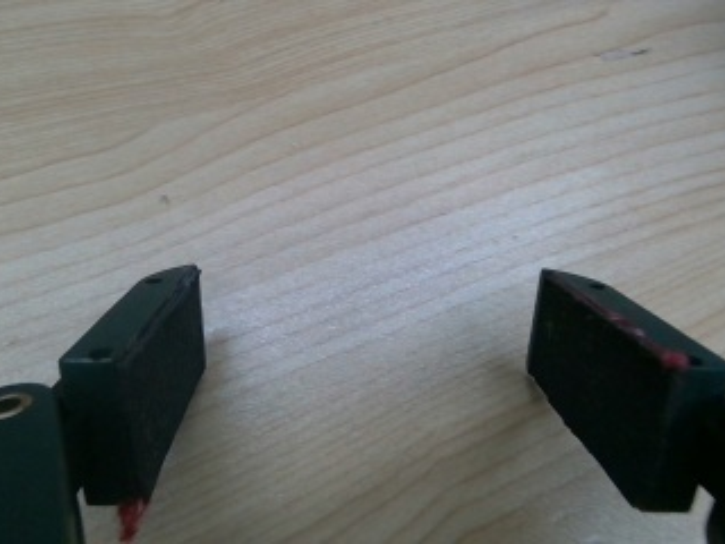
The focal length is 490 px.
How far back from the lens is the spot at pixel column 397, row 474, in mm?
Roughly 138 mm from the viewpoint.
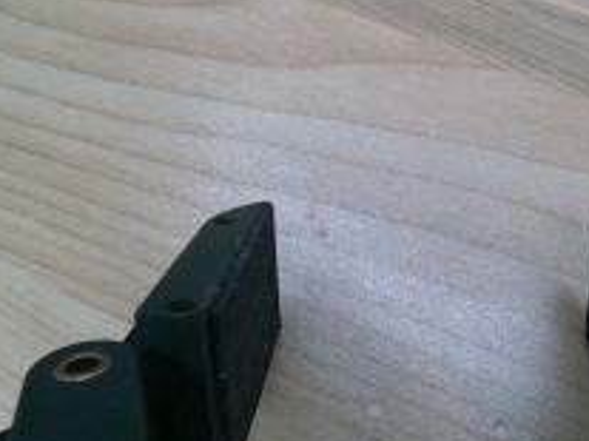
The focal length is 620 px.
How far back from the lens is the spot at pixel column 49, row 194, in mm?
Roughly 138 mm from the viewpoint.
